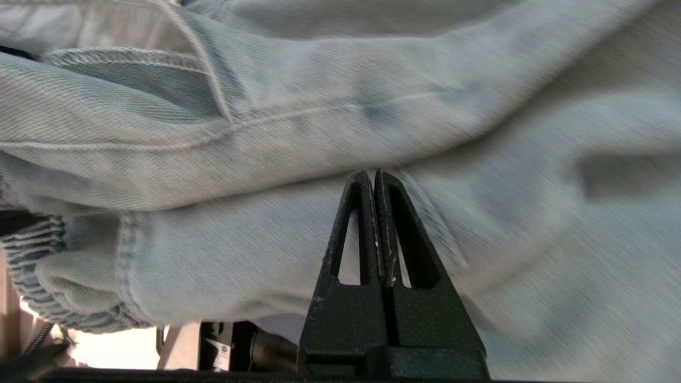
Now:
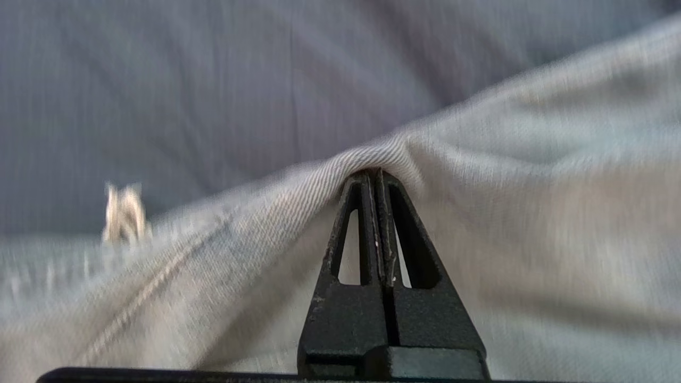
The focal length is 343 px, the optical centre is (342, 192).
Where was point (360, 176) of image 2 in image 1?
on the gripper
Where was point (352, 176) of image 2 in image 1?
on the gripper
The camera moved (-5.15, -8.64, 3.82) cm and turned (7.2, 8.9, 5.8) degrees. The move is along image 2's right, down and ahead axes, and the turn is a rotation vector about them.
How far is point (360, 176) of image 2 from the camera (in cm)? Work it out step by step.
Match in image 1: it moves with the camera, so can't triangulate
Estimated depth ≈ 12.6 cm
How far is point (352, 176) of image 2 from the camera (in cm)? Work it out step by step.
Match in image 1: it moves with the camera, so can't triangulate
Estimated depth ≈ 12.8 cm
